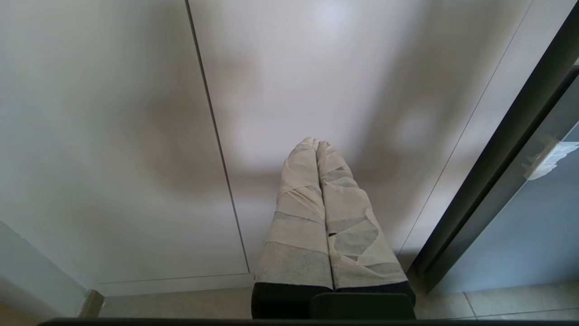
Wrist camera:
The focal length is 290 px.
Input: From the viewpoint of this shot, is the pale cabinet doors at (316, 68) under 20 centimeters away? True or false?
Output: False
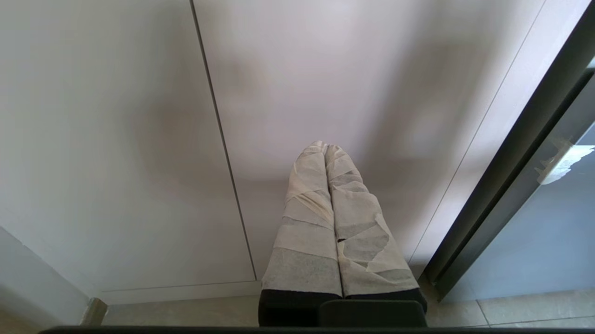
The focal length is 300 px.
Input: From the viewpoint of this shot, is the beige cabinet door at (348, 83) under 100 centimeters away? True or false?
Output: True
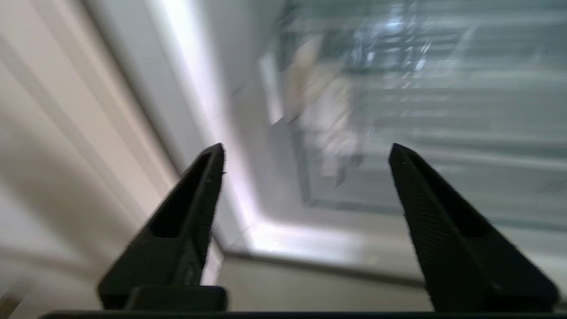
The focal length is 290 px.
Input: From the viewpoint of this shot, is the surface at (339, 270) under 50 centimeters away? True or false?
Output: True
